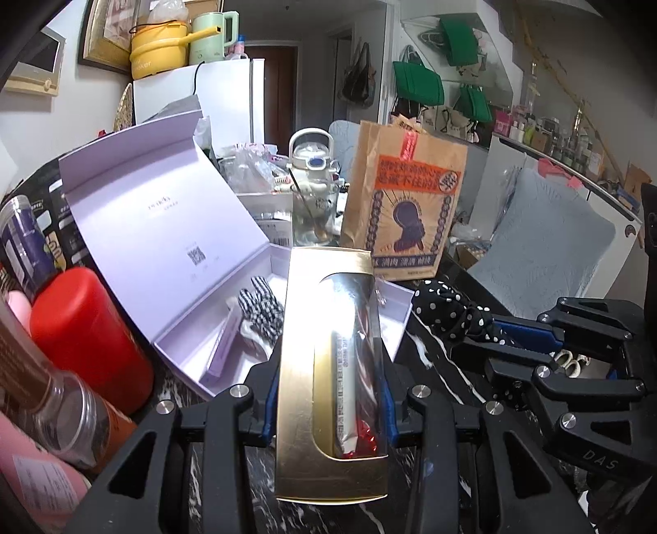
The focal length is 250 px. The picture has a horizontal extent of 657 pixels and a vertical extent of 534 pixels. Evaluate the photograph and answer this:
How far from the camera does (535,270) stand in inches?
25.25

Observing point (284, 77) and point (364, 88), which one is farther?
point (284, 77)

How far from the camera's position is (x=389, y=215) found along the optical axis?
33.0cm

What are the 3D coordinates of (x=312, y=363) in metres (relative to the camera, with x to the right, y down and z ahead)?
(-0.005, 0.029, 0.081)

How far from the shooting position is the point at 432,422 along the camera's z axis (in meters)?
0.062

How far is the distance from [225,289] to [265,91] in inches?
149.94

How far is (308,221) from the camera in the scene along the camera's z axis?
481 mm

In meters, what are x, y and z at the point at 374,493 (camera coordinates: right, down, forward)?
(0.016, 0.072, 0.061)

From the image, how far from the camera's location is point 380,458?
0.066m

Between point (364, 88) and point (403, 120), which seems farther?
point (364, 88)

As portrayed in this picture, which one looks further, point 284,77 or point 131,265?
point 284,77

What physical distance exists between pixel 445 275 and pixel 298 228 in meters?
0.290

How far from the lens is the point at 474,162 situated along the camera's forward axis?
5.751 feet

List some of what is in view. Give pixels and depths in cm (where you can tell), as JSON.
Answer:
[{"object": "checked black-and-white scrunchie", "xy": [263, 312], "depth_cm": 26.2}, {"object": "gold window box", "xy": [329, 370]}]

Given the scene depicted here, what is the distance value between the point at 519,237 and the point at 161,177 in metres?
0.988

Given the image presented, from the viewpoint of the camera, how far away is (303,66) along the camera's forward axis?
262.9cm

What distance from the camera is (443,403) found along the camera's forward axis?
0.069 m

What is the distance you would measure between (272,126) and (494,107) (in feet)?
9.815
